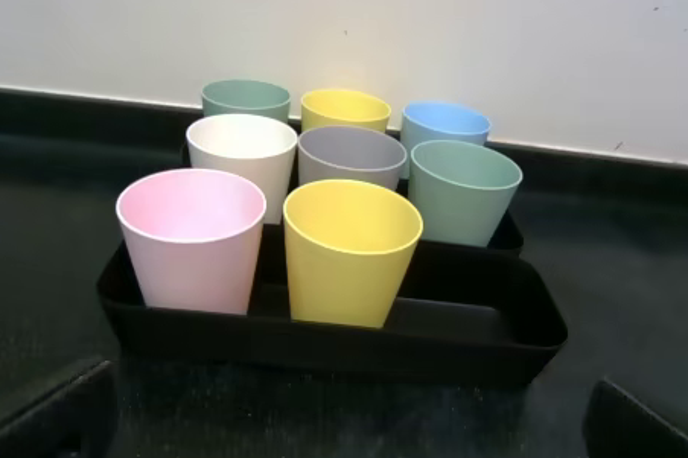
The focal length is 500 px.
**How broad is the pink cup seen at 189,210?**
About 6.7 cm.

**How broad is the yellow cup seen at 355,225?**
About 6.6 cm.

**Not the pixel distance, the real one: how far is the black tray seen at 469,314 from the pink cup seen at 189,210?**
About 20.1 cm.

